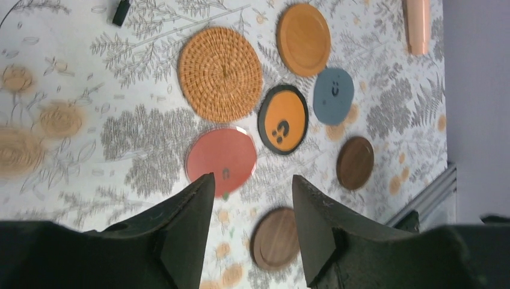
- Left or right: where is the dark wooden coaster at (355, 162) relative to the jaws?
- Right
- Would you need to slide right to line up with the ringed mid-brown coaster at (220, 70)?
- No
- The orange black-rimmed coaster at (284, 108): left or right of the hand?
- Right
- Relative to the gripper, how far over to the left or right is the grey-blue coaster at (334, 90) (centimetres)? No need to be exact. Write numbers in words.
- Twelve centimetres right
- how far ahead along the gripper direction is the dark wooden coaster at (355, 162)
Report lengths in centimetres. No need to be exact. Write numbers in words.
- Seventeen centimetres
